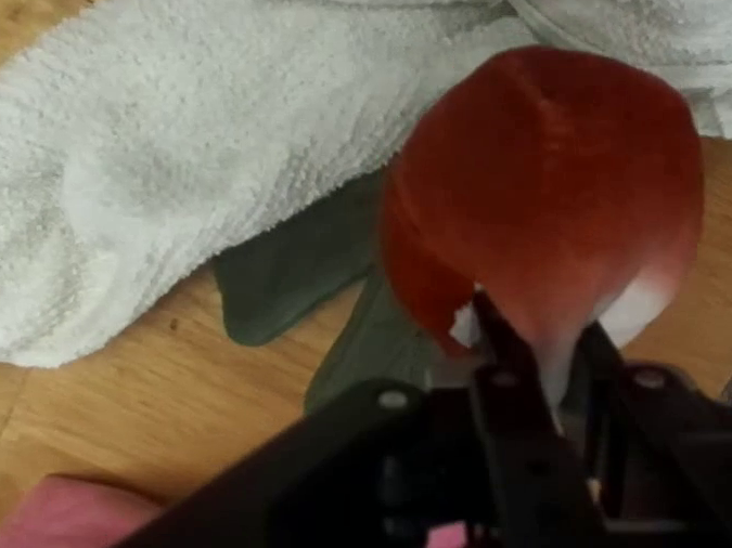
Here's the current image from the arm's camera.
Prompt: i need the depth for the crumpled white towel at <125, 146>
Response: It's 22.8cm away.

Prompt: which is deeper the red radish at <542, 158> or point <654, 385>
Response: I'd go with the red radish at <542, 158>.

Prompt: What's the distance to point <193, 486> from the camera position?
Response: I'd estimate 30.3cm.

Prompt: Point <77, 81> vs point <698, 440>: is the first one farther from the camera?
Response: yes

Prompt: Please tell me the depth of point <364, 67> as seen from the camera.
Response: About 22.0cm from the camera.

